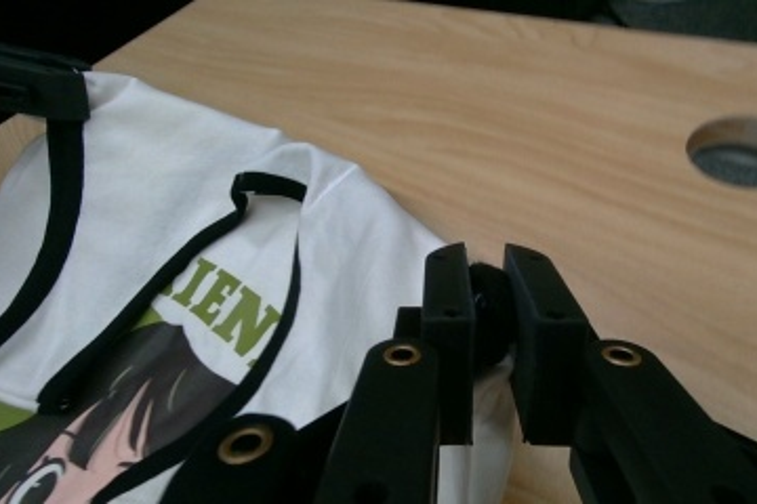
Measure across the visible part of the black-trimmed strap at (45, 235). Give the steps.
Real size ≈ 10.4 cm
Edges: (23, 321), (75, 120)
Apparent size = √((75 − 23)² + (321 − 120)²) = 208 px
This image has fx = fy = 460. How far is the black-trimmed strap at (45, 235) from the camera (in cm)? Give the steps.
Depth = focal length × real size ÷ apparent size = 460 × 10.4 ÷ 208 = 23.0 cm
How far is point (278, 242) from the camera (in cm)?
21.1
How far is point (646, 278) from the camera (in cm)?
18.3
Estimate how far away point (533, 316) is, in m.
0.08
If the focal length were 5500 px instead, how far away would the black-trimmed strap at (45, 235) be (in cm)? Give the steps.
Depth = focal length × real size ÷ apparent size = 5500 × 10.4 ÷ 208 = 275.0 cm
